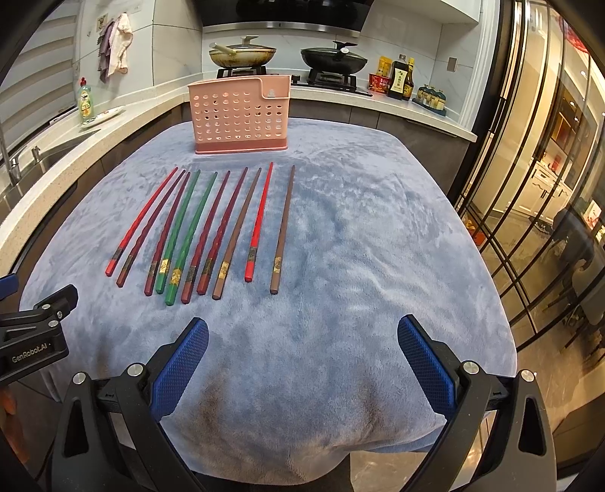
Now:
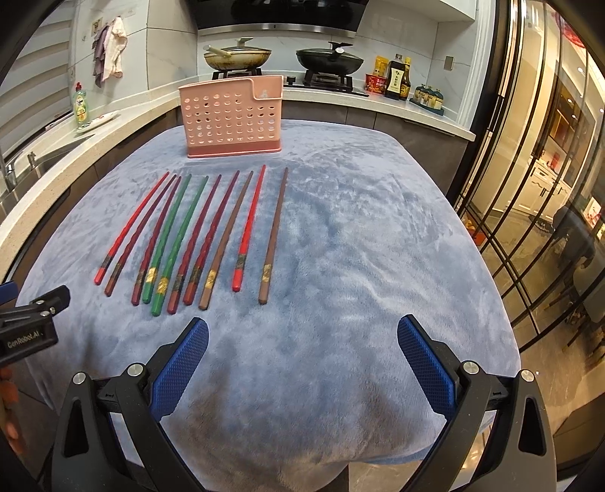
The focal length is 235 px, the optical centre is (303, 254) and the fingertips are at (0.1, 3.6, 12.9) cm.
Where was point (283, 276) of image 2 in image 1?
[293, 268]
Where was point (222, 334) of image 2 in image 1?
[235, 323]
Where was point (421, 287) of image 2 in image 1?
[421, 281]
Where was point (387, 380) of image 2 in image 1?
[391, 367]
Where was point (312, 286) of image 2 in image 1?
[321, 278]
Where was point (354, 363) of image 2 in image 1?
[360, 350]
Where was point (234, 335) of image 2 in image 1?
[247, 323]
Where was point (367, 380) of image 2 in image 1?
[372, 366]
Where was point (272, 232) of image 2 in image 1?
[281, 227]
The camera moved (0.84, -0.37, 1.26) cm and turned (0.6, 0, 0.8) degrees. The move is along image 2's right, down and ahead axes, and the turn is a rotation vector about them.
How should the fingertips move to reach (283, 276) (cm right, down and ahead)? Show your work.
In image 1: (293, 268)
Lens distortion: small
Without the rotation = (293, 268) rotated by (-0.6, 0, -0.8) degrees = (293, 271)
Disparity in x = 293 − 283 = 10 px
Pixels from centre = 293 − 303 = -10 px
Depth = (focal length × move right − pixels from centre × move ahead) ÷ disparity = (235 × 0.84 − (-10) × 1.26) ÷ 10 = (197.4 − (-12.6)) ÷ 10 = 210 ÷ 10 = 21.0 cm
Right of the camera = (x − centre x) × depth ÷ focal length = (283 − 303) × 21.0 ÷ 235 = -1.8 cm
Down from the camera = (y − centre y) × depth ÷ focal length = (276 − 254) × 21.0 ÷ 235 = 2.0 cm
Offset = (right, down, depth) − fingertips = (-1.8, 2.0, 21.0) − (0.1, 3.6, 12.9) = (-1.9, -1.6, 8.1) cm
Between the fingers? no
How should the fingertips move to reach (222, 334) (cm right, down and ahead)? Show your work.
In image 1: (235, 323)
Lens distortion: too large to triangulate
Depth ≈ 16.9 cm
Right of the camera ≈ -6.4 cm
Down from the camera ≈ 6.3 cm
Offset = (right, down, depth) − fingertips = (-6.4, 6.3, 16.9) − (0.1, 3.6, 12.9) = (-6.5, 2.7, 4.0) cm
Between the fingers? no
